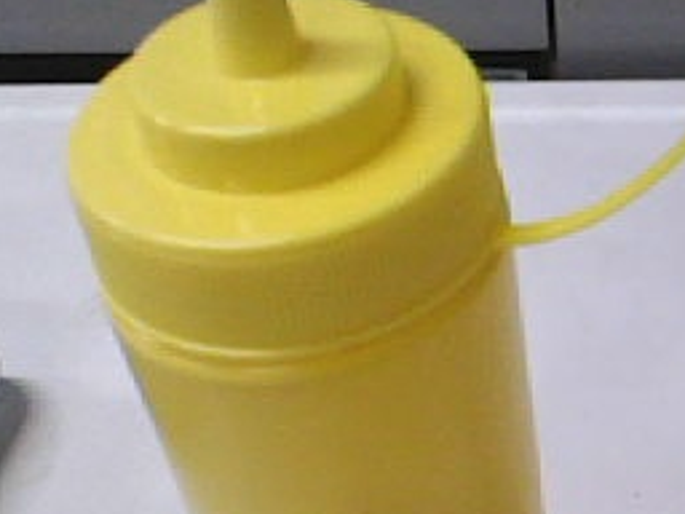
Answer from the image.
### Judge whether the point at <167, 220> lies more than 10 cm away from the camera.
Yes

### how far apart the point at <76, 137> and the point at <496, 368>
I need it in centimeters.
7.1 cm

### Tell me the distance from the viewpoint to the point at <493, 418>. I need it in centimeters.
20.8 cm

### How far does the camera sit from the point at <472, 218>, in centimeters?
18.5 cm

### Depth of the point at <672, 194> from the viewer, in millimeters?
419 mm

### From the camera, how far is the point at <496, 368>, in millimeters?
203 mm

